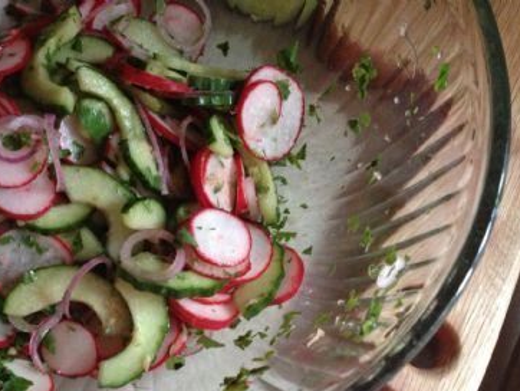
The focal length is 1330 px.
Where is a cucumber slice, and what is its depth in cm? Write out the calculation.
Location: (82, 293)
Edge pixels: (15, 288), (127, 306)
Size in the image = sqrt((127 - 15)^2 + (306 - 288)^2) = 113 px
True size: about 4.2 cm
Depth = focal length * true size / size in the image = 1330 * 4.2 / 113 = 49.4 cm
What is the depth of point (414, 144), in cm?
53.0
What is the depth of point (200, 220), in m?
0.488
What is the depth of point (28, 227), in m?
0.493
